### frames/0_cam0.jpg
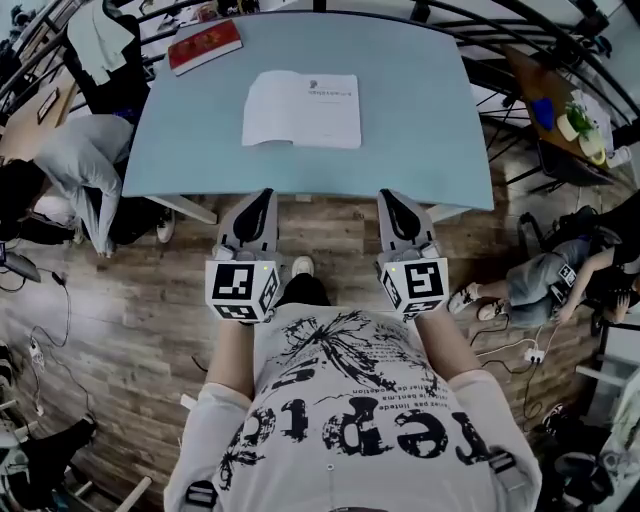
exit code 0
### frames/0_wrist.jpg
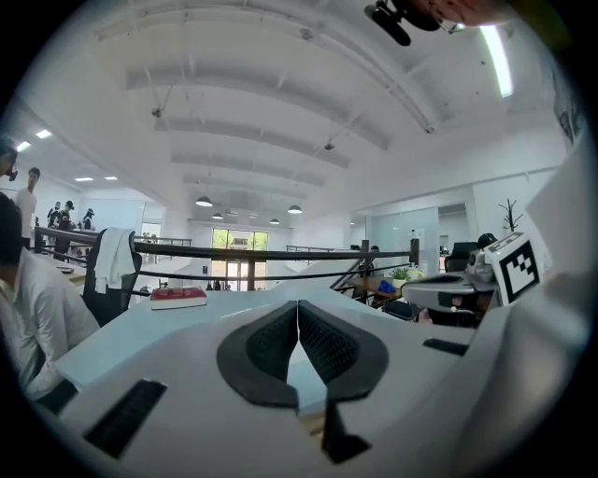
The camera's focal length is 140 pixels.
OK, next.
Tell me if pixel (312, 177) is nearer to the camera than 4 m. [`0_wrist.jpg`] no
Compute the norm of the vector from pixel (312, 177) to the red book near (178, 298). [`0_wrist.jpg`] 5.7 m
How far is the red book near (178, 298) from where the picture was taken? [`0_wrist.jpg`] 0.5 m
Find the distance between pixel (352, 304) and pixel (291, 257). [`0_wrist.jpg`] 0.7 m
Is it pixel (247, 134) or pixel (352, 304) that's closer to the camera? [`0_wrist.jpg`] pixel (352, 304)
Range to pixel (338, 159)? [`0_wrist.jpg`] 4.2 m
